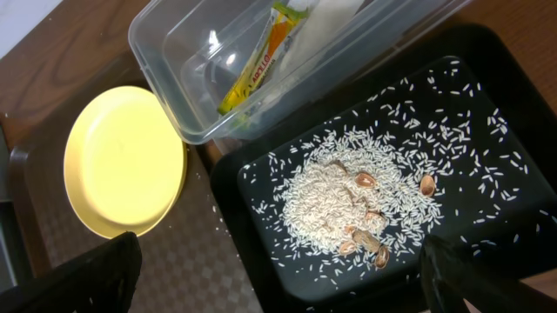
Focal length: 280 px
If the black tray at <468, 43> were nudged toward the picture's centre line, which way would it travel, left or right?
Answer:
Left.
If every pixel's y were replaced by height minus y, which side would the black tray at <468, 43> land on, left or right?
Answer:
Right.
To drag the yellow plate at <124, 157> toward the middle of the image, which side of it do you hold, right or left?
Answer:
Right.
